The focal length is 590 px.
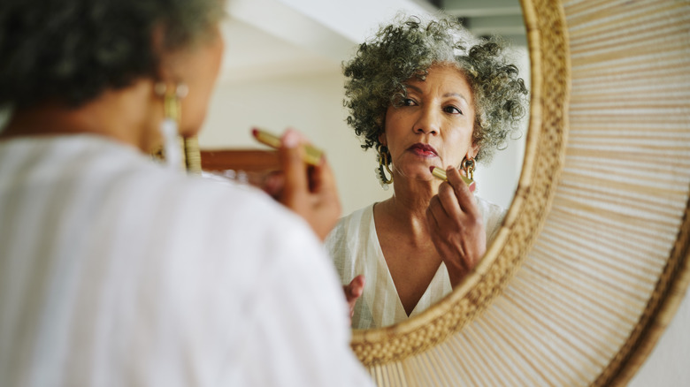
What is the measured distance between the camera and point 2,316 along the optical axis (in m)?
0.34

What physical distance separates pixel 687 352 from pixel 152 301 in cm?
59

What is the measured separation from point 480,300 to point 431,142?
6.4 inches

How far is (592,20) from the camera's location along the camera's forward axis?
55cm

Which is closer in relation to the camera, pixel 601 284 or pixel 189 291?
pixel 189 291

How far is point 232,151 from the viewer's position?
22.4 inches

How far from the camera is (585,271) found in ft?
1.88

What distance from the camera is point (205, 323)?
0.32 meters

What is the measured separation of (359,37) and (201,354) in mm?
378

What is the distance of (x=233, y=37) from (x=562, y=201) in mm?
350

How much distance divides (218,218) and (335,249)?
0.29 meters

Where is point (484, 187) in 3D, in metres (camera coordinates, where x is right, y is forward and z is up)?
(0.13, 0.57, 0.01)

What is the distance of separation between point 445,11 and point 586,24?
13 centimetres

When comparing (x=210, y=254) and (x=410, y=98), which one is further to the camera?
(x=410, y=98)

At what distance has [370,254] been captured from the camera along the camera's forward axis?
609mm

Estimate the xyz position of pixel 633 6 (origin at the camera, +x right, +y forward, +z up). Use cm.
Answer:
(27, 55, 17)

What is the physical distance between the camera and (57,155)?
13.3 inches

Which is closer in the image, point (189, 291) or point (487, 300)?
point (189, 291)

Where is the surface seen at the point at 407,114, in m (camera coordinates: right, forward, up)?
(0.06, 0.58, 0.08)

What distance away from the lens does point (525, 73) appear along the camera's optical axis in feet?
1.84

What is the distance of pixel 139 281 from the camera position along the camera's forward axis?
317 mm
